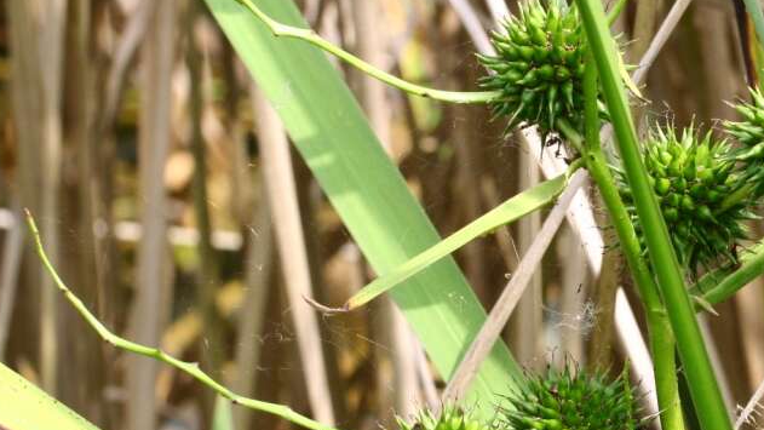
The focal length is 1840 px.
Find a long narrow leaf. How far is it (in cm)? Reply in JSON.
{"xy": [464, 238], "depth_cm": 25.6}
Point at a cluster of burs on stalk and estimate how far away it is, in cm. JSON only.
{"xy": [602, 418], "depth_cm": 26.7}
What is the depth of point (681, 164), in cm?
26.9
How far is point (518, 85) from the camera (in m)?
0.265
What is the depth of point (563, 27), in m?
0.263
